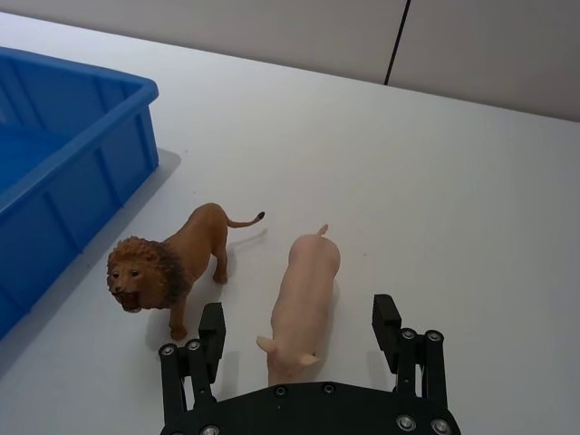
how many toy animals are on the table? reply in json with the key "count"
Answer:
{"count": 2}
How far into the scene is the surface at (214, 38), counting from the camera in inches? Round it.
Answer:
About 19 inches
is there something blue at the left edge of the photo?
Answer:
yes, there is
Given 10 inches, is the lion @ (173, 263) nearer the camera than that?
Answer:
Yes
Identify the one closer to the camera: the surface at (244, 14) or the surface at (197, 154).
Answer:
The surface at (197, 154)
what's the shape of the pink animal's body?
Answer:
it's long and rounded, a bit like a sausage.
